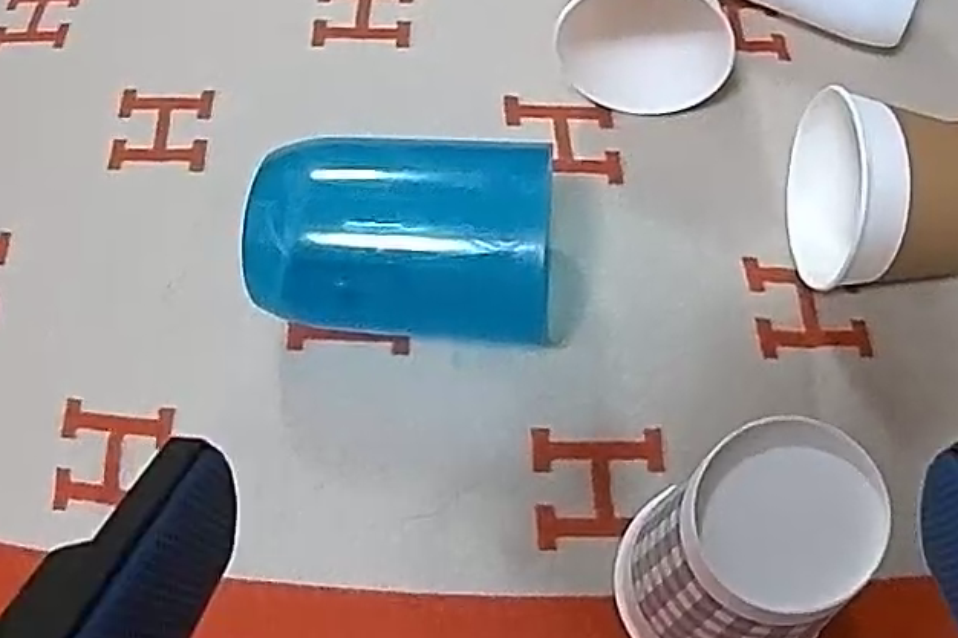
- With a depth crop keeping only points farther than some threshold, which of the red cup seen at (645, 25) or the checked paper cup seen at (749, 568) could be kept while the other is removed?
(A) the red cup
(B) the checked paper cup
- A
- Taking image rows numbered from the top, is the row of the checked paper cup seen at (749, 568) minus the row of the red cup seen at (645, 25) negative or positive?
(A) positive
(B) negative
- A
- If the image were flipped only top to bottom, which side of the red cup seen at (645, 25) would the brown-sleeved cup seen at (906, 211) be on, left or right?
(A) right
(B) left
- A
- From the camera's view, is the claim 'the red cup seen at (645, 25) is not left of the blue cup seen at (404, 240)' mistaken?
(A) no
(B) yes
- A
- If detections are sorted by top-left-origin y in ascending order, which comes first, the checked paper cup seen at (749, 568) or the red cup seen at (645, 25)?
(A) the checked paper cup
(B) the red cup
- B
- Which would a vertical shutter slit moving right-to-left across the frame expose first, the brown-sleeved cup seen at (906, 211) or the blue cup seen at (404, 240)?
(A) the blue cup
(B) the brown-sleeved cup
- B
